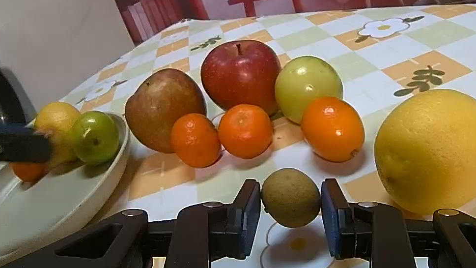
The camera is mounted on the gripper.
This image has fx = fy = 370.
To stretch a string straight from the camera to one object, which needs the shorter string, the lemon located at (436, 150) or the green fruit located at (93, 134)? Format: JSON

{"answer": "the lemon"}

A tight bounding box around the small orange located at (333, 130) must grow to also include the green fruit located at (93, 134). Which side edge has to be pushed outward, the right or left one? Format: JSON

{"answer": "left"}

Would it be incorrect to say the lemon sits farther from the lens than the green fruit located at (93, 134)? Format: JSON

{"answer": "yes"}

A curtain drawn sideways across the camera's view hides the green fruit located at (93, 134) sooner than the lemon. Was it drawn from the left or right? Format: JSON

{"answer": "left"}

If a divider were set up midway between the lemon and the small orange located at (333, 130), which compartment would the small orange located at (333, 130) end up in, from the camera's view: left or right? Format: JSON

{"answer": "left"}

